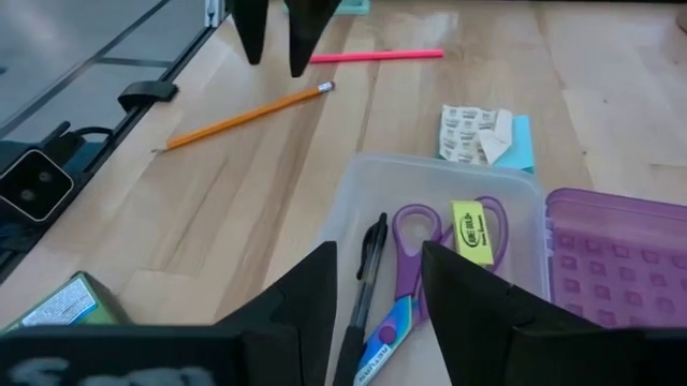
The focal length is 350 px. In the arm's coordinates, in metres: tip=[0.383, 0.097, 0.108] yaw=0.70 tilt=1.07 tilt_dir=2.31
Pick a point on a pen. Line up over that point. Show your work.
Pen: at (376, 235)
Where the gripper would land: (378, 353)
Error right in the picture ≈ 0.003 m
Error up in the picture ≈ 0.078 m
Picture right, in the arm's axes = (cos(yaw), sin(yaw)) = (cos(0.70), sin(0.70)) = (0.765, 0.644)
Picture up, in the arm's axes = (-sin(yaw), cos(yaw)) = (-0.644, 0.765)
Move = error right × picture right + error up × picture up = 0.003 × (0.765, 0.644) + 0.078 × (-0.644, 0.765) = (-0.048, 0.062) m
Target = tip + move = (0.383, 0.097) + (-0.048, 0.062) = (0.335, 0.159) m
Length of the move = √((-0.048)² + 0.062²) = 0.078 m
Lined up before moving (within 0.02 m)? 0.078 ≥ 0.02, so no
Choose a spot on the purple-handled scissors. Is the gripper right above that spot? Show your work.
Purple-handled scissors: at (409, 314)
Where the gripper would land: (378, 353)
Error right in the picture ≈ 0.019 m
Error up in the picture ≈ 0.021 m
Picture right, in the arm's axes = (cos(yaw), sin(yaw)) = (cos(0.70), sin(0.70)) = (0.765, 0.644)
Picture up, in the arm's axes = (-sin(yaw), cos(yaw)) = (-0.644, 0.765)
Move = error right × picture right + error up × picture up = 0.019 × (0.765, 0.644) + 0.021 × (-0.644, 0.765) = (0.001, 0.028) m
Target = tip + move = (0.383, 0.097) + (0.001, 0.028) = (0.384, 0.125) m
Length of the move = √(0.001² + 0.028²) = 0.028 m
Lined up (within 0.02 m)? 0.028 ≥ 0.02, so no
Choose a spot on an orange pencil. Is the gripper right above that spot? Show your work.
Orange pencil: at (175, 143)
Where the gripper would land: (378, 353)
Error right in the picture ≈ -0.175 m
Error up in the picture ≈ 0.187 m
Picture right, in the arm's axes = (cos(yaw), sin(yaw)) = (cos(0.70), sin(0.70)) = (0.765, 0.644)
Picture up, in the arm's axes = (-sin(yaw), cos(yaw)) = (-0.644, 0.765)
Move = error right × picture right + error up × picture up = -0.175 × (0.765, 0.644) + 0.187 × (-0.644, 0.765) = (-0.254, 0.030) m
Target = tip + move = (0.383, 0.097) + (-0.254, 0.030) = (0.129, 0.127) m
Length of the move = √((-0.254)² + 0.030²) = 0.256 m
Lined up (within 0.02 m)? 0.256 ≥ 0.02, so no
